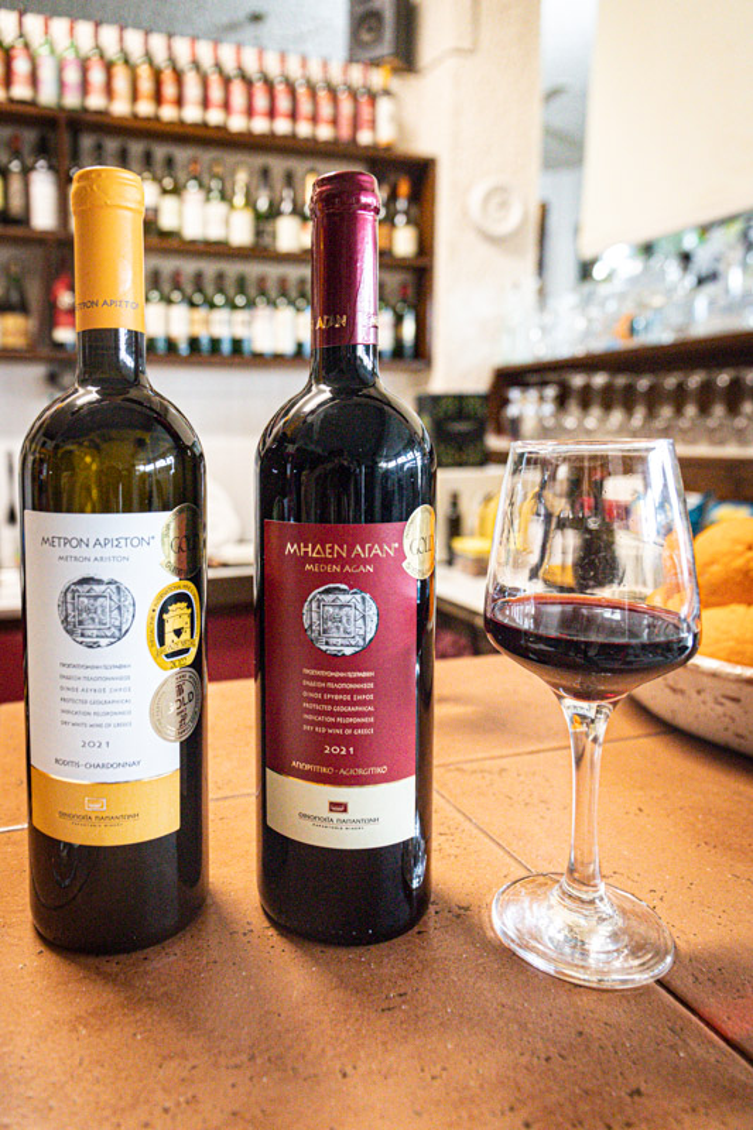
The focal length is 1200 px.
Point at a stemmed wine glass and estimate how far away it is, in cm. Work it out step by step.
Pixel: (591, 656)
Edge pixels: (582, 982), (595, 444)
Apparent size = √((595 − 582)² + (982 − 444)²) = 538 px
True size ≈ 21.7 cm
Depth = focal length × true size / apparent size = 1200 × 21.7 / 538 = 48.4 cm
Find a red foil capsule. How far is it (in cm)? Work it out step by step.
Pixel: (344, 260)
Edge pixels: (342, 343), (348, 171)
Apparent size = √((348 − 342)² + (343 − 171)²) = 172 px
True size ≈ 6.7 cm
Depth = focal length × true size / apparent size = 1200 × 6.7 / 172 = 46.7 cm
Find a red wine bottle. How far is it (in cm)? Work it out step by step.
Pixel: (346, 613)
Edge pixels: (346, 173), (346, 941)
Apparent size = 941 − 173 = 768 px
True size ≈ 30.8 cm
Depth = focal length × true size / apparent size = 1200 × 30.8 / 768 = 48.1 cm
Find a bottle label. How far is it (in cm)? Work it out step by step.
Pixel: (344, 678)
Edge pixels: (338, 848), (346, 526)
Apparent size = √((346 − 338)² + (848 − 526)²) = 322 px
True size ≈ 12.9 cm
Depth = focal length × true size / apparent size = 1200 × 12.9 / 322 = 48.1 cm
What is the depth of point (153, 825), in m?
0.48
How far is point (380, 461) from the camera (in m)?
0.47
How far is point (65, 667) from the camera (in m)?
0.47
